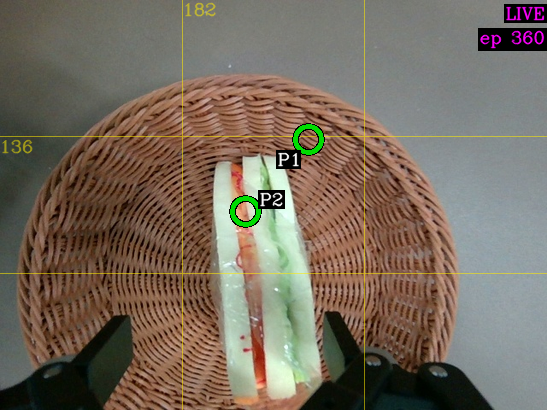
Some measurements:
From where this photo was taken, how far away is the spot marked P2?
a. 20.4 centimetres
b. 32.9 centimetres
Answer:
a. 20.4 centimetres
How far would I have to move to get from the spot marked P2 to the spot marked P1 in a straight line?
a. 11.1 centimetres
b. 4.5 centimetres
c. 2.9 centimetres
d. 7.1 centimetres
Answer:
d. 7.1 centimetres
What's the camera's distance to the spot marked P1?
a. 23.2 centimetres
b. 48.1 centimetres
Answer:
a. 23.2 centimetres
